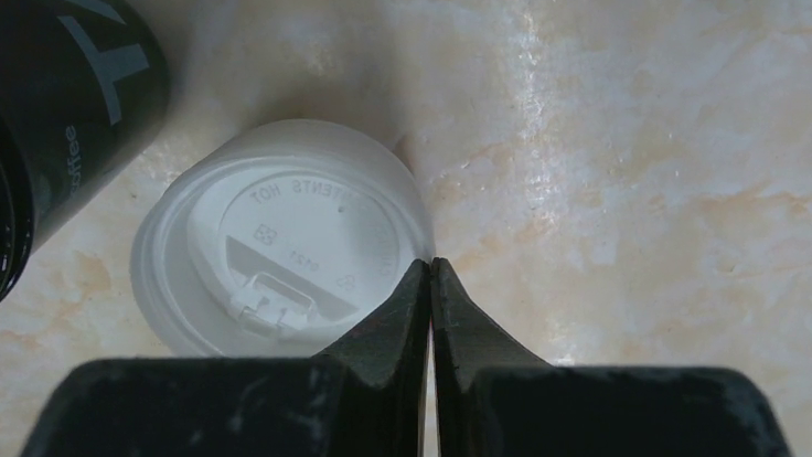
how much further forward from the fingertips to the white sip lid
(Unit: millimeters) Just the number.
9
my fingertips and the black cup, less than 140 millimetres apart?
Yes.
Sideways distance, fingertips to the white sip lid? (Unit: millimeters) Just the number. Use signs: + is right.
-45
